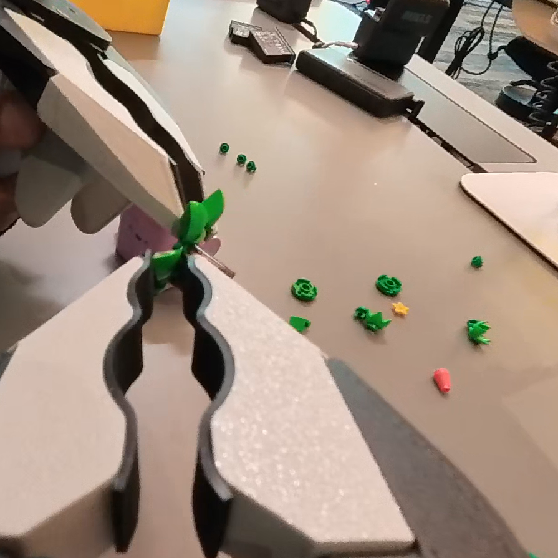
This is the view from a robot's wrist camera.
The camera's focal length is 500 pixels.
### What is the depth value of the point at (154, 386)?
0.230 m

### How far from the camera would you say the point at (524, 494) is?
0.263 m

### For this image, determine the depth of the point at (537, 242).
0.461 m

### Find the depth of the point at (227, 41).
0.638 m

### Find which of the point at (228, 391) and the point at (24, 101) lies farther from the camera.
the point at (24, 101)

